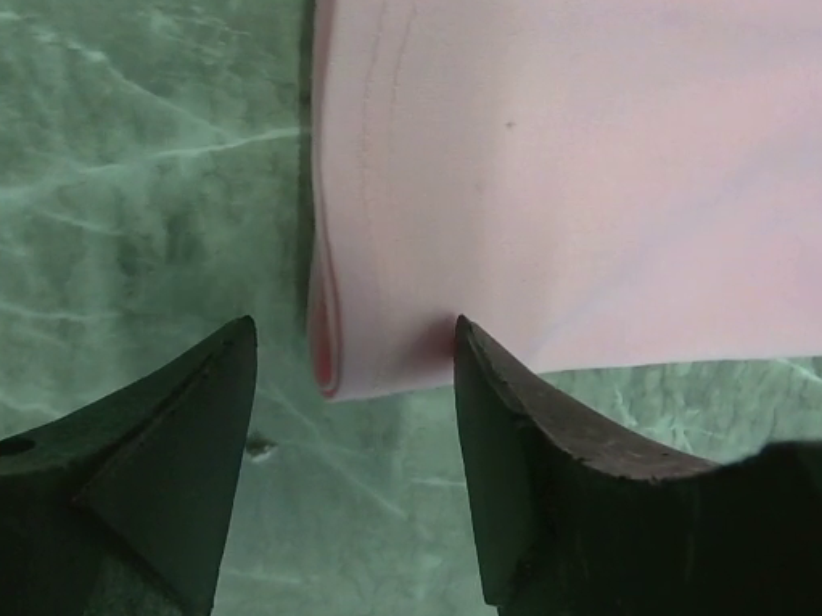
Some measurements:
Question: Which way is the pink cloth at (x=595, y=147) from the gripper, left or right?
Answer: right

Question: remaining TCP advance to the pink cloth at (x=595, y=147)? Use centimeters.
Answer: 3.7

